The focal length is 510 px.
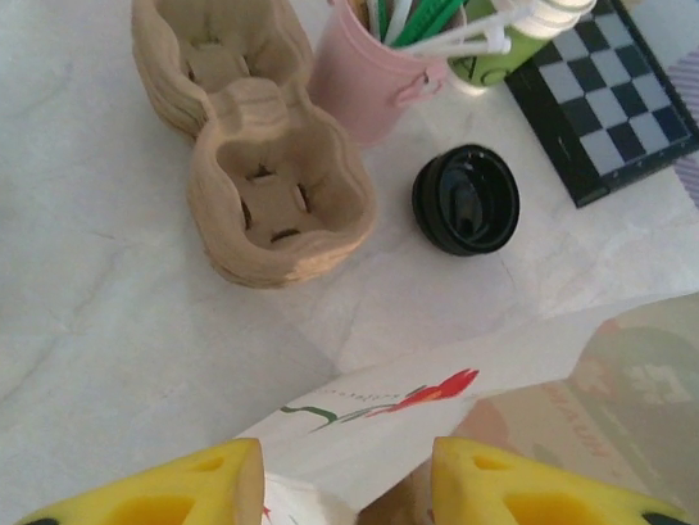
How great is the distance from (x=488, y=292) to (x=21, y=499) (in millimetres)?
363

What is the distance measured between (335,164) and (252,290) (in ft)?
0.362

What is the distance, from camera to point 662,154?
1.707 feet

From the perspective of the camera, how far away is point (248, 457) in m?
0.079

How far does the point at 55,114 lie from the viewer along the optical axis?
355 millimetres

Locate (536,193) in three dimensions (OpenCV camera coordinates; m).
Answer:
(0.183, -0.068, 0.496)

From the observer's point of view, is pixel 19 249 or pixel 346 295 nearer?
pixel 19 249

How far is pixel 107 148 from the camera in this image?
36.1 cm

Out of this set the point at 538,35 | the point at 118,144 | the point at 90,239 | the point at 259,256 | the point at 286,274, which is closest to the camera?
the point at 259,256

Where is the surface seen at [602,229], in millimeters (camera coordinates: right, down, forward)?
(256, -34, 513)

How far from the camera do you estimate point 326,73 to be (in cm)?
38.2

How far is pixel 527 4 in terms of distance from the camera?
393 millimetres

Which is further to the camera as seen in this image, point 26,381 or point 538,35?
point 538,35

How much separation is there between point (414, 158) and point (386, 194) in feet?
0.165

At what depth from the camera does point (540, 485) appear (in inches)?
2.76

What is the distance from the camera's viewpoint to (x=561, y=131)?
495 millimetres

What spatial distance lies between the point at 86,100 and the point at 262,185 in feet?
0.499

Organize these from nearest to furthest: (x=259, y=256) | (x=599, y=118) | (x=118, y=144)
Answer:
(x=259, y=256) → (x=118, y=144) → (x=599, y=118)

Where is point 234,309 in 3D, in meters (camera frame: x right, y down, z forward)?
(-0.082, 0.034, 0.356)

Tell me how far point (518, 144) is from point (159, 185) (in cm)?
34.6

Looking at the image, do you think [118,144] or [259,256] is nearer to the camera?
[259,256]

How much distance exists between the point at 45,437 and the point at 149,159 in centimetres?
19.8

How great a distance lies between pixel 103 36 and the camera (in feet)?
1.271
